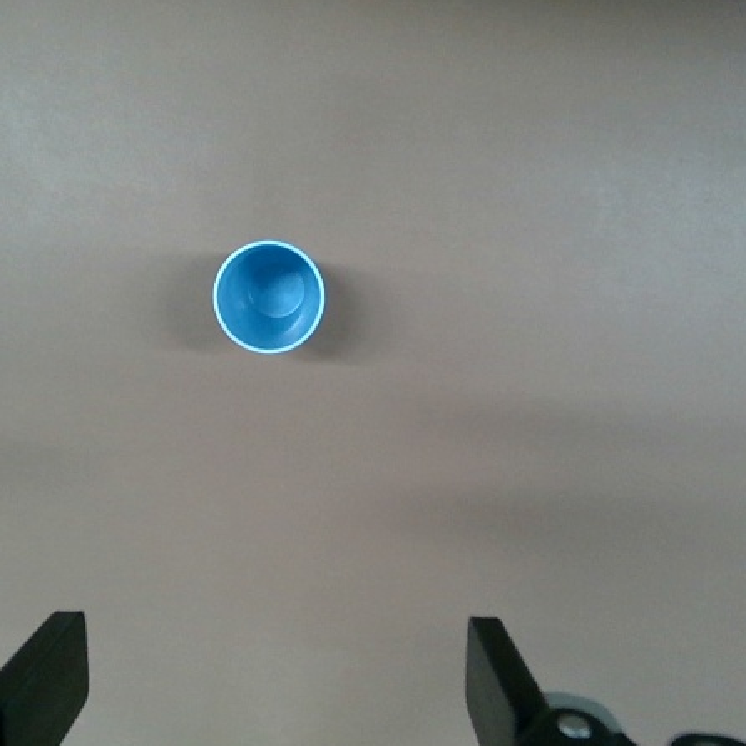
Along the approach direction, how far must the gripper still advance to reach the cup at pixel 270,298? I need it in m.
Approx. 0.402 m.
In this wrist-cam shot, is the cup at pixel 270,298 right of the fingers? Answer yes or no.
no
